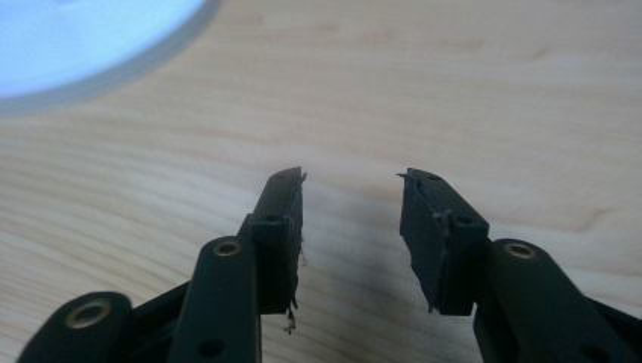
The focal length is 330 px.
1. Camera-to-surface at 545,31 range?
Approximately 18.9 centimeters
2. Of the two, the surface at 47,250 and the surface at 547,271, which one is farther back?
The surface at 47,250
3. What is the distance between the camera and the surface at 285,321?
Approximately 11.2 centimeters
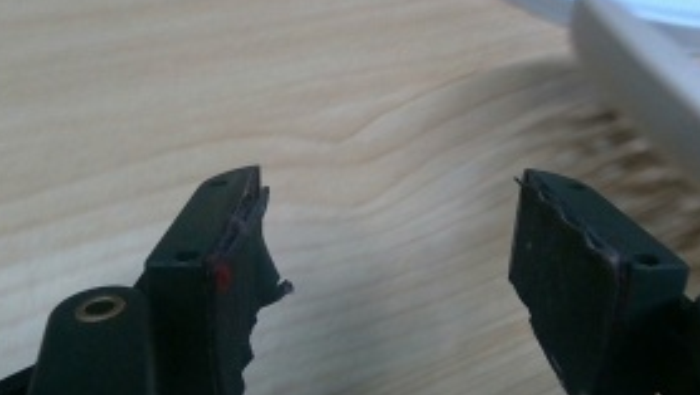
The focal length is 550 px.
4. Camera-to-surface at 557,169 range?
Approximately 17.6 centimeters
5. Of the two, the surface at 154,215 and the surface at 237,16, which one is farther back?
The surface at 237,16
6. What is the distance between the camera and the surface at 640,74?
Approximately 15.0 centimeters
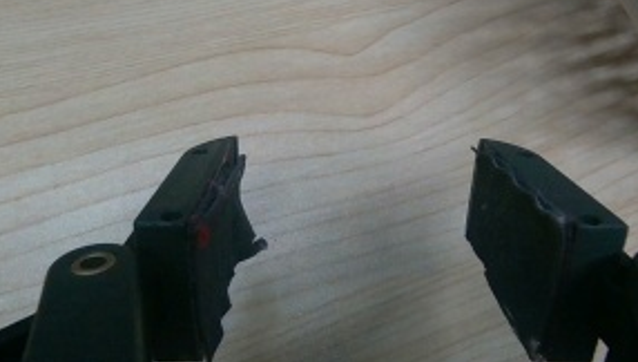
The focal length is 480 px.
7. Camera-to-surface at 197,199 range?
Approximately 7.8 centimeters
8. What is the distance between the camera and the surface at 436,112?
Approximately 14.7 centimeters
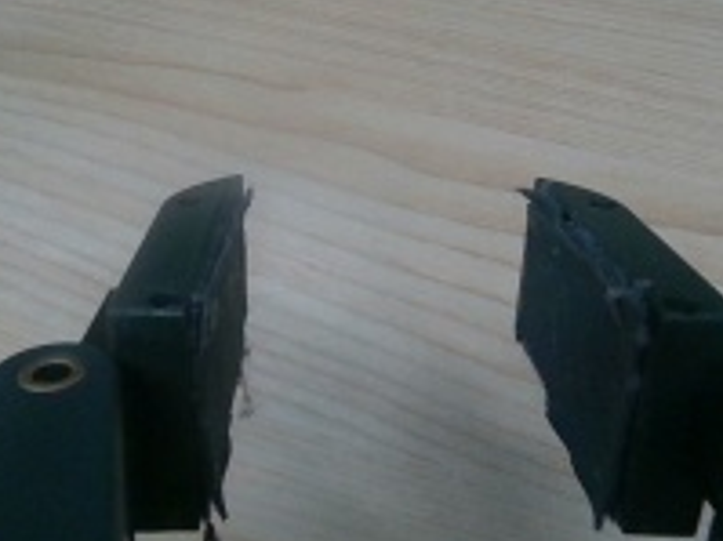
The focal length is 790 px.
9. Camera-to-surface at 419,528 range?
Approximately 14.0 centimeters
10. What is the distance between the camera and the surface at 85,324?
Approximately 16.3 centimeters
